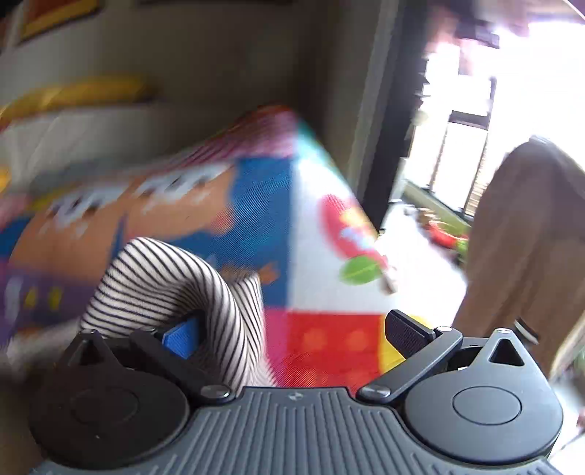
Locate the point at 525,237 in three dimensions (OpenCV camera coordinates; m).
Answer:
(0.625, -0.029, 0.539)

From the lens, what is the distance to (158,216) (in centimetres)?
25.4

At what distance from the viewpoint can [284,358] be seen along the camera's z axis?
0.224m

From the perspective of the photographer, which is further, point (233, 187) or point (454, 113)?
point (454, 113)

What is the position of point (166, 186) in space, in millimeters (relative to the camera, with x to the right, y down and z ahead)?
(-140, -68, 271)

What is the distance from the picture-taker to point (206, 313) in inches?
4.71

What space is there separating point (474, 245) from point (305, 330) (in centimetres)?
69.4

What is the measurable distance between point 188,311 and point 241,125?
1.310 ft

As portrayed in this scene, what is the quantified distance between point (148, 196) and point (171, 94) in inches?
34.23

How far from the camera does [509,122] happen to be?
1566mm

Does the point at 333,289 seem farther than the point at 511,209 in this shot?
No

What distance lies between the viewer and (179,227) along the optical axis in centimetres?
25.3

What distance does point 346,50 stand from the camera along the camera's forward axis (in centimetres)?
40.0

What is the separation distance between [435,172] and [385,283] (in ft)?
9.350

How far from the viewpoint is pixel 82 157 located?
0.728 metres

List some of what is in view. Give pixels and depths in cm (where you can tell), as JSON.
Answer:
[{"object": "black-and-white striped garment", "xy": [176, 285]}, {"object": "mat", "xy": [322, 340], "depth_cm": 23.8}]

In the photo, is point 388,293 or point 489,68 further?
point 489,68

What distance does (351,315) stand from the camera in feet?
0.814
